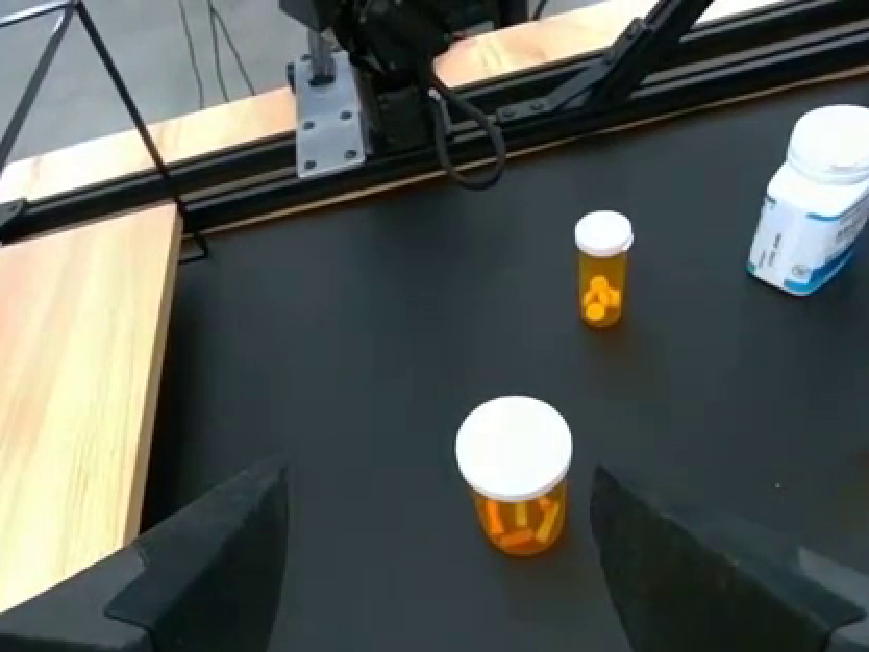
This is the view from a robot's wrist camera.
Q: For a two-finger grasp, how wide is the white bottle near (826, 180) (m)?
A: 0.046
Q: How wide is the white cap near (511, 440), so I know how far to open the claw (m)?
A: 0.044
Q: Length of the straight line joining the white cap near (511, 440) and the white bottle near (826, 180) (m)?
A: 0.197
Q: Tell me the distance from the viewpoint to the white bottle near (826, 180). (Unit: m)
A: 0.308
